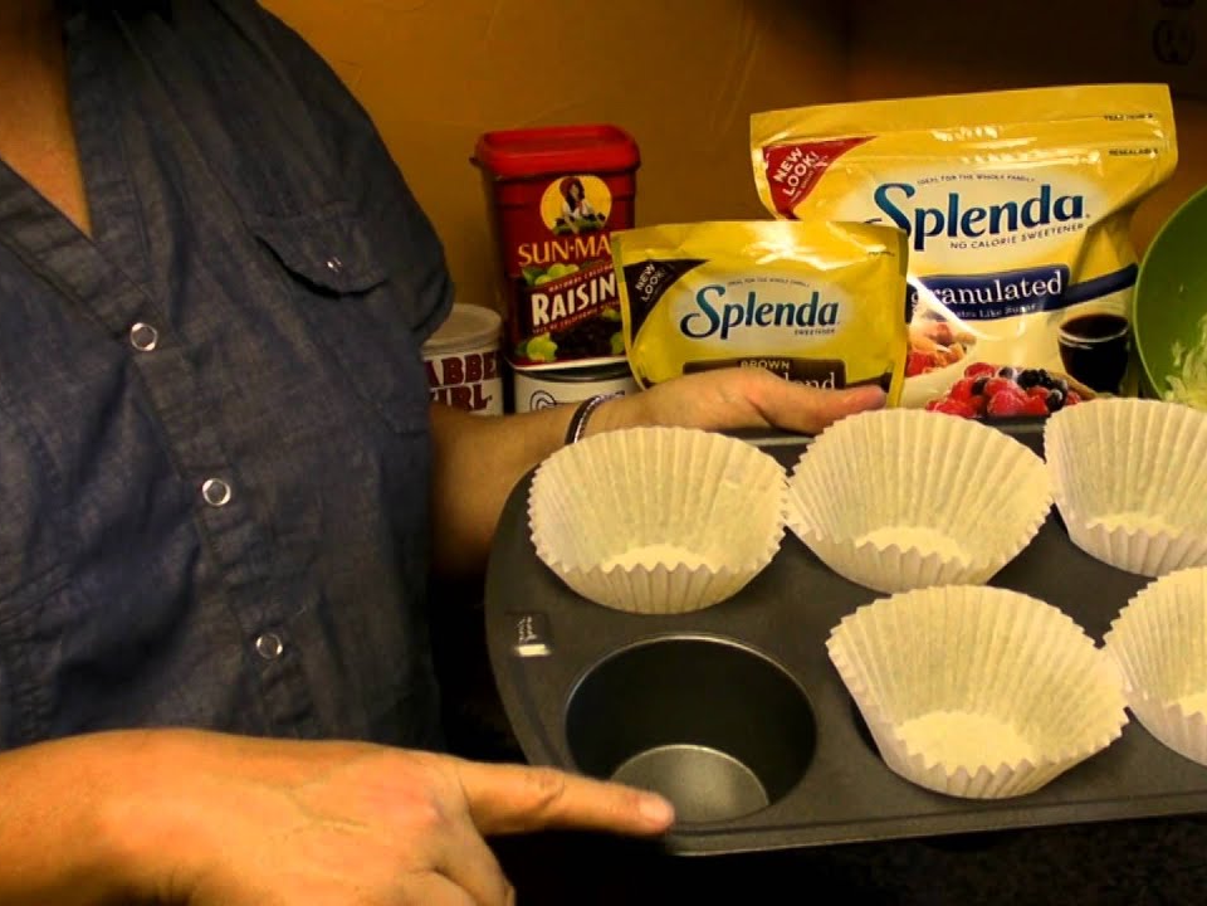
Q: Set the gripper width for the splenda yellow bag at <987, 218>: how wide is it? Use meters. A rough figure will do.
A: 0.20 meters.
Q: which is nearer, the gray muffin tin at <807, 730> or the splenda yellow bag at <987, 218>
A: The gray muffin tin.
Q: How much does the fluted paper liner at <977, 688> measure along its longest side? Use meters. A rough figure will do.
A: 0.12 meters.
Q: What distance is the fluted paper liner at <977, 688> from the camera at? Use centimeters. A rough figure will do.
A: 88 centimeters.
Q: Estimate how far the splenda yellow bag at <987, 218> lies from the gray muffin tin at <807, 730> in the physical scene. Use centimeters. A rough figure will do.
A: 35 centimeters.
